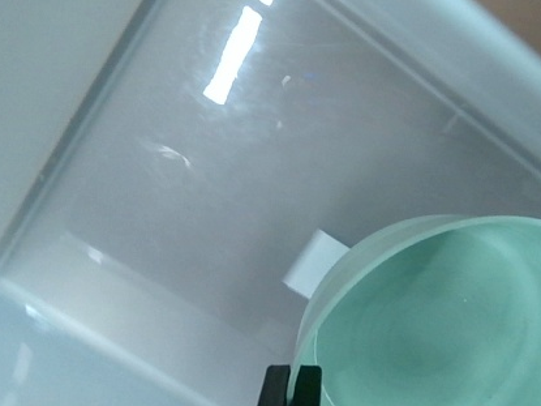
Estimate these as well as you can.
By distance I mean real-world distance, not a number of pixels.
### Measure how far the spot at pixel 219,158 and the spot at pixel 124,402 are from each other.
0.133 meters

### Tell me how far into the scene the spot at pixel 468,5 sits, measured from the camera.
0.218 meters

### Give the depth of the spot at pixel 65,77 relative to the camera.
0.219 meters

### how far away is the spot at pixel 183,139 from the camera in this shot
0.246 meters

